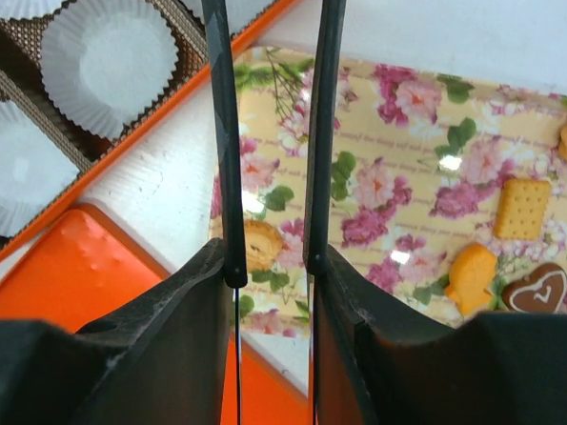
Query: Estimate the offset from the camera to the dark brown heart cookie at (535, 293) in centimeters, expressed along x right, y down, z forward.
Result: [20.2, 7.8, 32.3]
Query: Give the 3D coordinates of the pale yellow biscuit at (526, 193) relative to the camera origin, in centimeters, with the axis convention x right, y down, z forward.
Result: [18.0, -0.1, 29.9]
